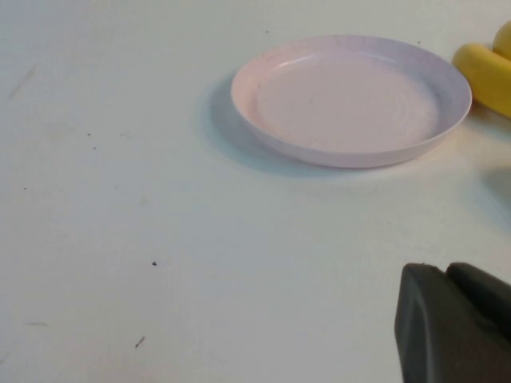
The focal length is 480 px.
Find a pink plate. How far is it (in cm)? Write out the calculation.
Pixel: (343, 101)
Opposite edges: (233, 101), (470, 101)
Size in the image = 470 - 233 = 237 px
Actual size ≈ 17.8 cm
Distance = focal length · actual size / size in the image = 480 · 17.8 / 237 = 36.1 cm
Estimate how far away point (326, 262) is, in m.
0.276
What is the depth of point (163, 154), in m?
0.360
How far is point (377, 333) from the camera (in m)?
0.240
